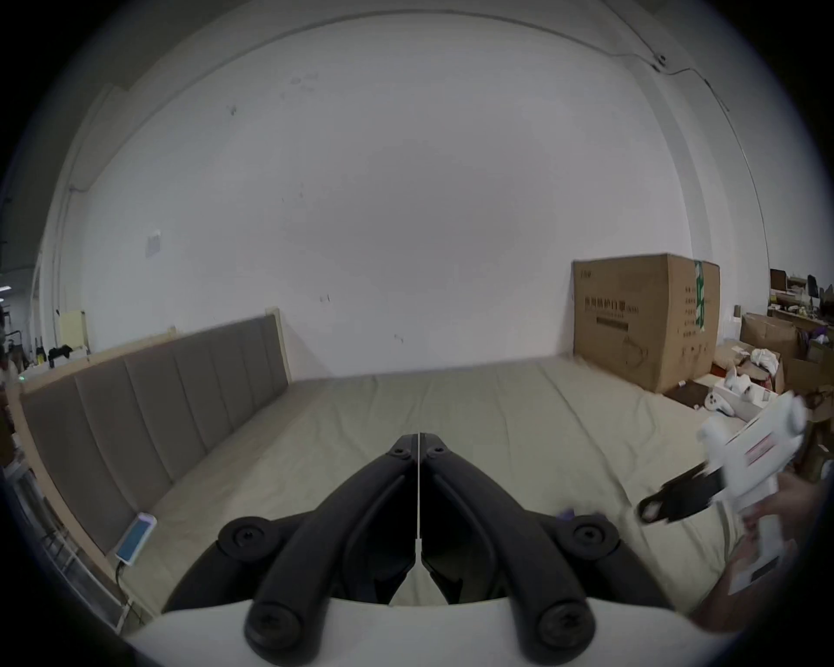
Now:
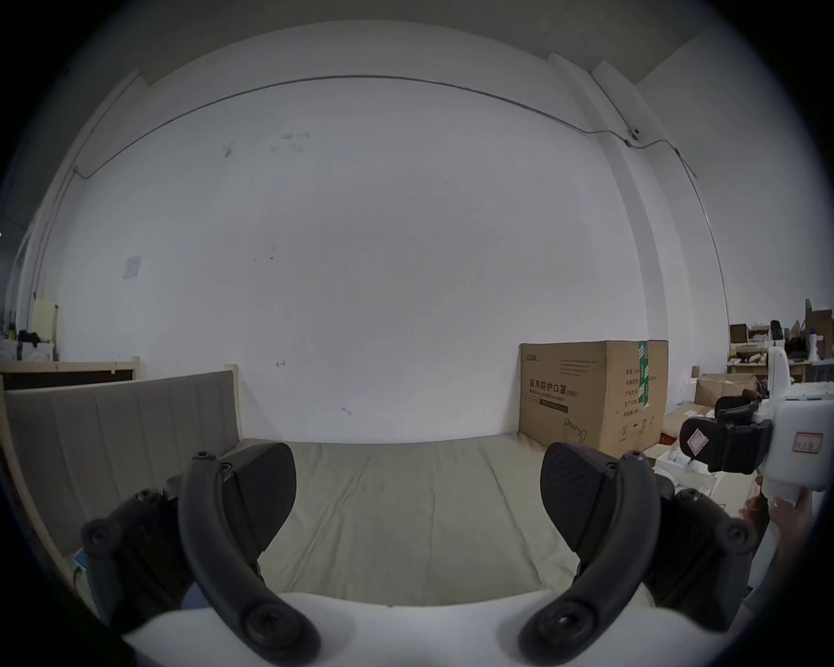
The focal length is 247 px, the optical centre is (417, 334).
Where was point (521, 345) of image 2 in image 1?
[574, 262]
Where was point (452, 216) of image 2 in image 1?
[488, 131]
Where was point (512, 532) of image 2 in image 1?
[591, 451]
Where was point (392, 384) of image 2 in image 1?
[444, 305]
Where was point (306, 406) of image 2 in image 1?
[355, 338]
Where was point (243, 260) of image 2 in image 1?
[270, 202]
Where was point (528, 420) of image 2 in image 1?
[584, 340]
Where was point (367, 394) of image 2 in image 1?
[419, 318]
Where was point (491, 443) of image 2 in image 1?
[548, 364]
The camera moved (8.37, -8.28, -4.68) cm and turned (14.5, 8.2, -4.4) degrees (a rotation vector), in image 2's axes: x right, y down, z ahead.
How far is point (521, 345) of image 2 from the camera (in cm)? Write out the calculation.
In image 1: (574, 262)
Lens distortion: too large to triangulate
Depth by eye ≈ 129.2 cm
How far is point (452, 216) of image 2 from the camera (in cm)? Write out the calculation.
In image 1: (488, 131)
Lens distortion: too large to triangulate
Depth by eye ≈ 127.5 cm
